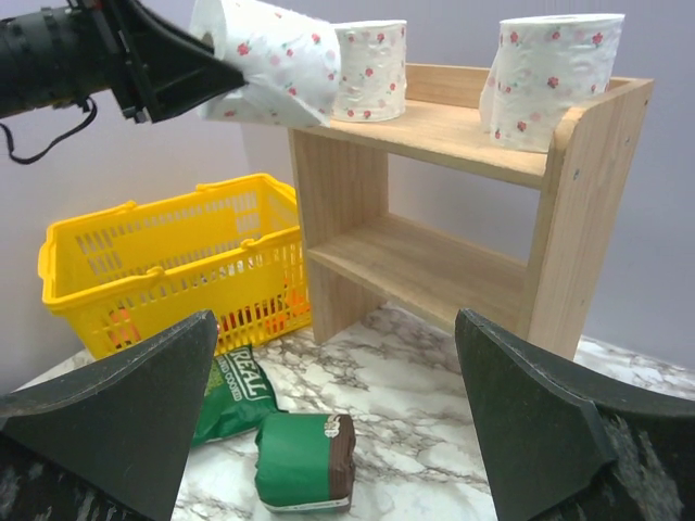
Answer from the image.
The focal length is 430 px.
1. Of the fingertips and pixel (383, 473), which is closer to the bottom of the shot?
Pixel (383, 473) is closer to the bottom edge than the fingertips.
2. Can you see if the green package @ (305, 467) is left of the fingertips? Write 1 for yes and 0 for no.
1
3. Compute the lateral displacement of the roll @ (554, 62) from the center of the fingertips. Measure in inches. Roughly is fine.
8 inches to the right or so.
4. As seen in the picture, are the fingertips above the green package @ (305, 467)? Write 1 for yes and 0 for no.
1.
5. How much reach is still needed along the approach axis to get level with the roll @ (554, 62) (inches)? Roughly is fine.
12 inches from the fingertips.
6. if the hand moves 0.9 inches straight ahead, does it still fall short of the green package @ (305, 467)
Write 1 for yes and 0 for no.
1
